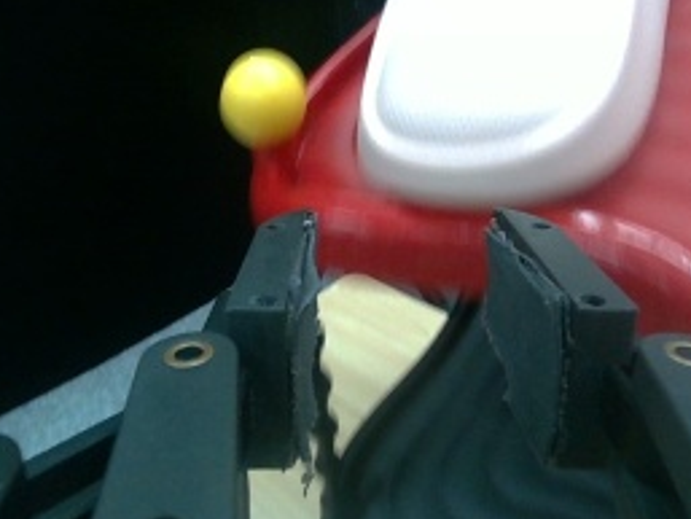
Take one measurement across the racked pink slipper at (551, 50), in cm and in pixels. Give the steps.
True span ~ 9.4 cm
Edge pixels: (382, 16), (659, 73)
Span in pixels = sqrt((659 - 382)**2 + (73 - 16)**2) = 283 px
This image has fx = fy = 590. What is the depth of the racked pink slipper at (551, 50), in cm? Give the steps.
Depth = focal length * true span / span in pixels = 590 * 9.4 / 283 = 19.6 cm
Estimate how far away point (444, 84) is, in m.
0.187
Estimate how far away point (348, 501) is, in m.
0.321
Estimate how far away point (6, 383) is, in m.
1.160
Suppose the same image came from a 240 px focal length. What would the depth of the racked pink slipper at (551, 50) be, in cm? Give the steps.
Depth = focal length * true span / span in pixels = 240 * 9.4 / 283 = 8.0 cm
